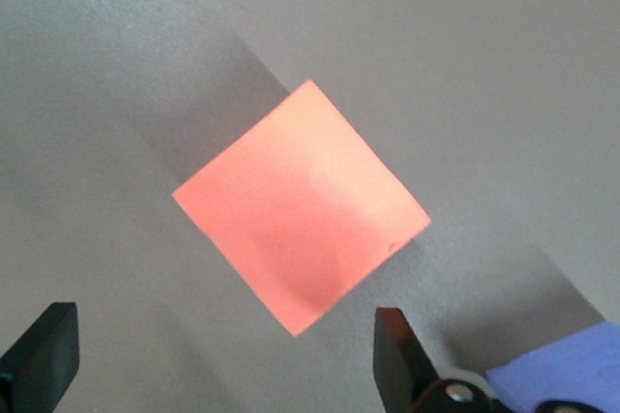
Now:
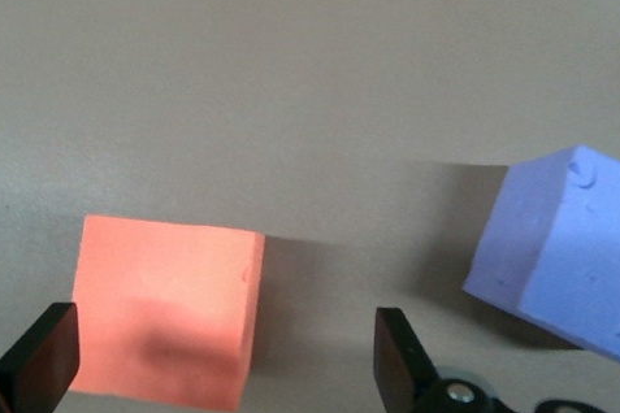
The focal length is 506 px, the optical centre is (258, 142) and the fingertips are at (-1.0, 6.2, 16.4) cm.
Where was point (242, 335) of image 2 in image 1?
[352, 285]
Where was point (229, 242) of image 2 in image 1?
[404, 207]
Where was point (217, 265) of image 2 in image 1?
[379, 218]
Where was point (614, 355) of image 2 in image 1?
out of view
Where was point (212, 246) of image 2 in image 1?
[389, 198]
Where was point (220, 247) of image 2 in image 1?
[394, 205]
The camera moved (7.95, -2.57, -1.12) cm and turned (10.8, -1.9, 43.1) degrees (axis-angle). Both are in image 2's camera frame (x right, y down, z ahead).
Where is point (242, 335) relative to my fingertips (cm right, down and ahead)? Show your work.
Match in image 1: (352, 285)
Lens distortion: small
With the camera's turn undone = (352, 285) rotated by (-10.8, 1.9, -43.1) degrees = (487, 268)
Parallax in x = 487 - 242 = 245 px
Pixels from centre = 487 - 258 = 229 px
Depth = (focal length * move right - pixels from centre * move ahead) / parallax = (506 * 7.95 - 229 * (-1.12)) / 245 = (4022.7 - (-256.48)) / 245 = 4279.18 / 245 = 17.5 cm
Right of the camera = (x - centre x) * depth / focal length = (242 - 258) * 17.5 / 506 = -0.6 cm
Down from the camera = (y - centre y) * depth / focal length = (335 - 142) * 17.5 / 506 = 6.7 cm
From the fingertips = (right, down, depth) - fingertips = (-0.6, 6.7, 17.5) - (-1.0, 6.2, 16.4) = (0.4, 0.5, 1.1) cm
Between the fingers? maybe
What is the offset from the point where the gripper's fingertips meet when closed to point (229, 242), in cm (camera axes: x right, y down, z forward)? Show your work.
Match in image 1: (404, 207)
Lens distortion: small
With the camera's turn undone = (404, 207) rotated by (-10.8, 1.9, -43.1) degrees = (464, 170)
Parallax in x = 464 - 229 = 235 px
Pixels from centre = 464 - 258 = 206 px
Depth = (focal length * move right - pixels from centre * move ahead) / parallax = (506 * 7.95 - 206 * (-1.12)) / 235 = (4022.7 - (-230.72)) / 235 = 4253.42 / 235 = 18.1 cm
Right of the camera = (x - centre x) * depth / focal length = (229 - 258) * 18.1 / 506 = -1.0 cm
Down from the camera = (y - centre y) * depth / focal length = (242 - 142) * 18.1 / 506 = 3.6 cm
From the fingertips = (right, down, depth) - fingertips = (-1.0, 3.6, 18.1) - (-1.0, 6.2, 16.4) = (0.0, -2.6, 1.7) cm
Between the fingers? no
